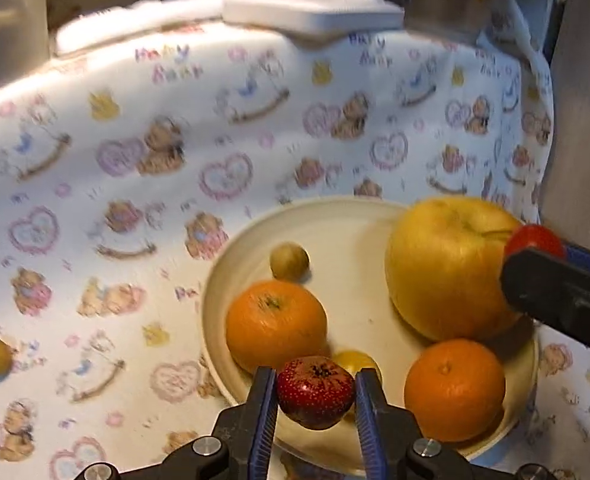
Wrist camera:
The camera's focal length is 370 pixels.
Determine the distance from the plate at 361,226 to the speckled red berry at 315,392. [cm] Roughly is fine.
18

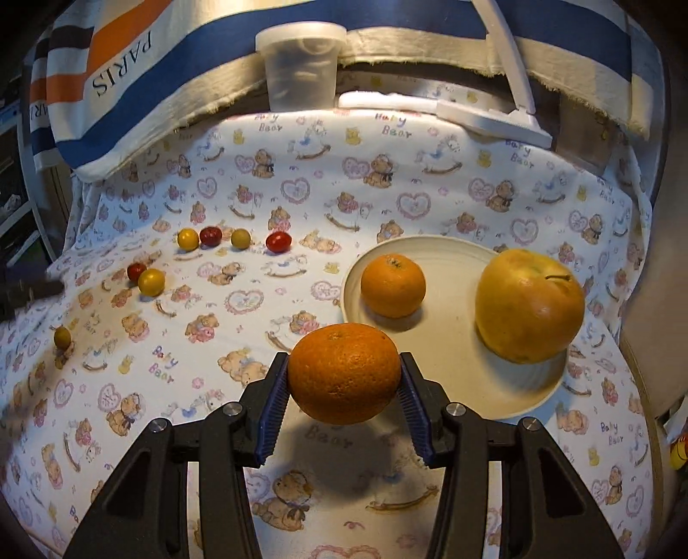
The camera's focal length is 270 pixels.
Determine the distance from the plate at 447,340 to the spot at 452,196. [cm] Roughly is fine.
15

